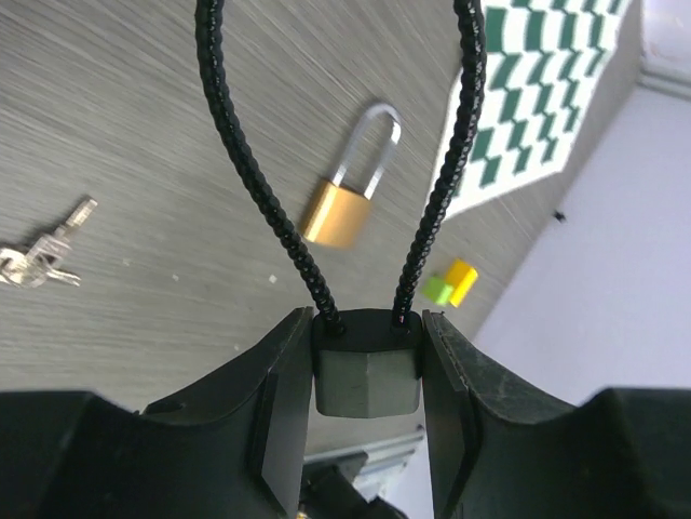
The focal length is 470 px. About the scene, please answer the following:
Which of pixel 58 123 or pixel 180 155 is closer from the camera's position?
pixel 58 123

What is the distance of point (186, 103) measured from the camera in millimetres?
247

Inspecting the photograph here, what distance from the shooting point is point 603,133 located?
730 millimetres

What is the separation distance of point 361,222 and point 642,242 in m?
0.58

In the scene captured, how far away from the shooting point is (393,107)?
356mm

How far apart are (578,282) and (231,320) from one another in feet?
2.04

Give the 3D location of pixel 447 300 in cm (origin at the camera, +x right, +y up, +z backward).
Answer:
(12.5, -4.9, -56.4)

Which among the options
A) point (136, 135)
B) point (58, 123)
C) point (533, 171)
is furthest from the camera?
point (533, 171)

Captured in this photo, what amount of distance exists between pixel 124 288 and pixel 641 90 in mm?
848

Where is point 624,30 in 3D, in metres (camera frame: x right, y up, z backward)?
(0.369, 0.302, -0.590)

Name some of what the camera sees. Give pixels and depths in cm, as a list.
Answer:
- brass padlock [339,211]: 35.2 cm

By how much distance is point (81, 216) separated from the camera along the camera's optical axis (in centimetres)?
23.8

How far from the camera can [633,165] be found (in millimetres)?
747

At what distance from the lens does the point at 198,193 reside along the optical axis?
10.97 inches

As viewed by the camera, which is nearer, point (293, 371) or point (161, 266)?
point (293, 371)

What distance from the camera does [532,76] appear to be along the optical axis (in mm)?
476

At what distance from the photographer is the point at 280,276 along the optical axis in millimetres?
364

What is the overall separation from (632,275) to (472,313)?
10.56 inches
